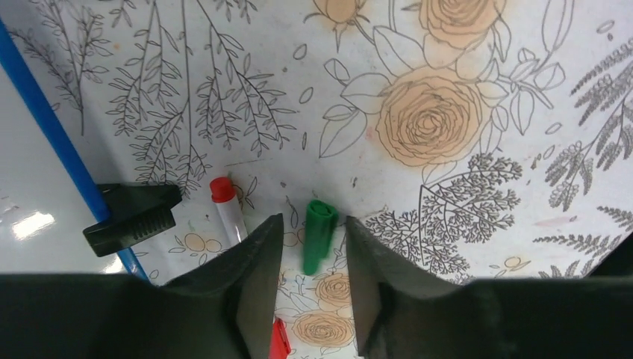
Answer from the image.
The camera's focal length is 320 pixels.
Q1. Planning a pinch grasp on the green marker at x=322, y=216: how wide is it, in centimetres? Answer in JSON.
A1. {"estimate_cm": 1.3}

